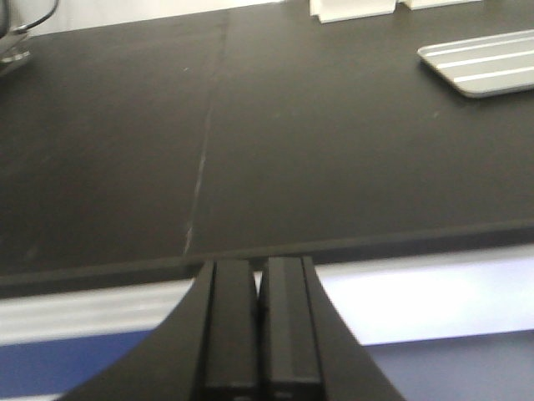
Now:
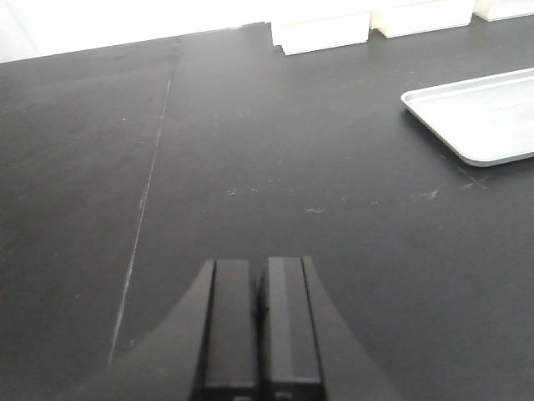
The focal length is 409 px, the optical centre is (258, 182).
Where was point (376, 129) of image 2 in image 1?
[395, 74]
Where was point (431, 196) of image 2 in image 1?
[433, 116]
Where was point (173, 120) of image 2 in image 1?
[227, 70]
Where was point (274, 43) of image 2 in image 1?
[312, 14]
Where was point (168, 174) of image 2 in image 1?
[225, 104]
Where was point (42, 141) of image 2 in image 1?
[122, 84]
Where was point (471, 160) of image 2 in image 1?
[467, 93]
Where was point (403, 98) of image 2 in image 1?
[419, 51]
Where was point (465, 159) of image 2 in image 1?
[463, 92]
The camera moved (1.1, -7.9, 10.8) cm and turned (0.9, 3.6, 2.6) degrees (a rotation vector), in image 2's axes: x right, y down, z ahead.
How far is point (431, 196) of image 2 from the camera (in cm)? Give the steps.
Same point in image 1: (433, 116)
Lens distortion: small
Corrected for the turn = (433, 116) rotated by (-0.9, -3.6, -2.6) degrees = (400, 117)
Parallax in y = 117 − 196 = -79 px
Pixels from centre = 117 − 182 = -65 px
Depth = (focal length × move down − pixels from centre × move ahead) / parallax = (409 × (-7.9) − (-65) × 10.8) / (-79) = (-3231.1 − (-702)) / (-79) = -2529.1 / (-79) = 32.0 cm
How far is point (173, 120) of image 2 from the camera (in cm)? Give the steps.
Same point in image 1: (227, 70)
Lens distortion: small
Corrected for the turn = (227, 70) rotated by (-0.9, -3.6, -2.6) degrees = (196, 78)
Parallax in y = 78 − 120 = -42 px
Pixels from centre = 78 − 182 = -104 px
Depth = (focal length × move down − pixels from centre × move ahead) / parallax = (409 × (-7.9) − (-104) × 10.8) / (-42) = (-3231.1 − (-1123.2)) / (-42) = -2107.9 / (-42) = 50.2 cm
